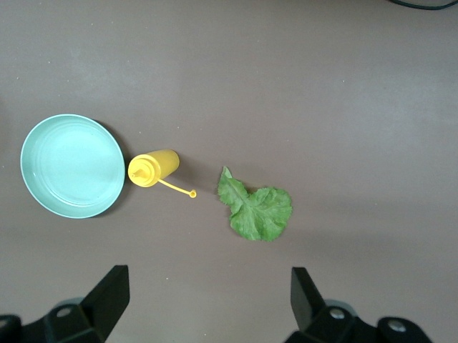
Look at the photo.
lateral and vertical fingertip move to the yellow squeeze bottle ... Left by 9.7 cm and up by 4.1 cm.
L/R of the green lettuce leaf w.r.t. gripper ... Right.
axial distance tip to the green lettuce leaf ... 36.8 cm.
